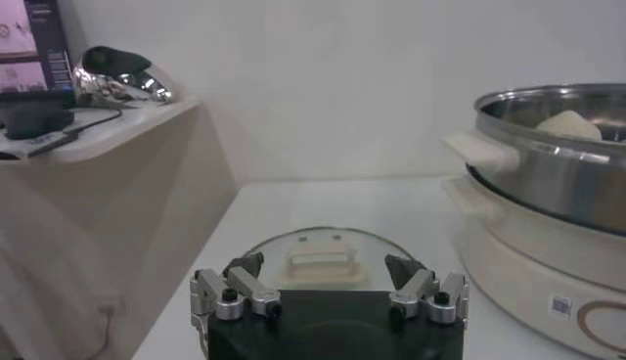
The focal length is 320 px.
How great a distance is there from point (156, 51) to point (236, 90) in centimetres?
18.0

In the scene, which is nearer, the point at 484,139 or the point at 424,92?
the point at 484,139

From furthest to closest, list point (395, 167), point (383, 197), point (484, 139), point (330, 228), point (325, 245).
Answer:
point (395, 167)
point (383, 197)
point (330, 228)
point (325, 245)
point (484, 139)

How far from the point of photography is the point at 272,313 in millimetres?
147

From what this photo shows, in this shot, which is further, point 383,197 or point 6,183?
point 6,183

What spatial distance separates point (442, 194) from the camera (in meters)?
0.630

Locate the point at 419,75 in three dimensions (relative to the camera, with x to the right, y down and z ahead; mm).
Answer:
(206, -208, 634)

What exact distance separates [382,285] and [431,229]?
0.521ft

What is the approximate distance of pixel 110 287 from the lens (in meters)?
0.959

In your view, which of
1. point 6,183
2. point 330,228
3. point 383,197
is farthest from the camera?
point 6,183

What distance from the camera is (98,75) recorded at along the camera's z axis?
0.618m

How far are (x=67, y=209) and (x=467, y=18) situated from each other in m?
1.045

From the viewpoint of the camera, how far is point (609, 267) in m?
0.269

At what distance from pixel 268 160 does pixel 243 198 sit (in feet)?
0.360

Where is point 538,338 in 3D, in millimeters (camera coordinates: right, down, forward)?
(238, 167, 338)

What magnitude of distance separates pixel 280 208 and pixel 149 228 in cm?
44.1

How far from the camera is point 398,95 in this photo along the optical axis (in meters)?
0.654

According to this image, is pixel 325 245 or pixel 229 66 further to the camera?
pixel 229 66

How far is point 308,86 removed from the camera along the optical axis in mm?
664

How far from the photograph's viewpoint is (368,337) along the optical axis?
0.132m

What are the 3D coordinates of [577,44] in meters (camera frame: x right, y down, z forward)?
(0.480, -0.249, 0.582)

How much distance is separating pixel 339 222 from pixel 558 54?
512mm

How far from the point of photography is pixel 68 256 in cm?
92.2
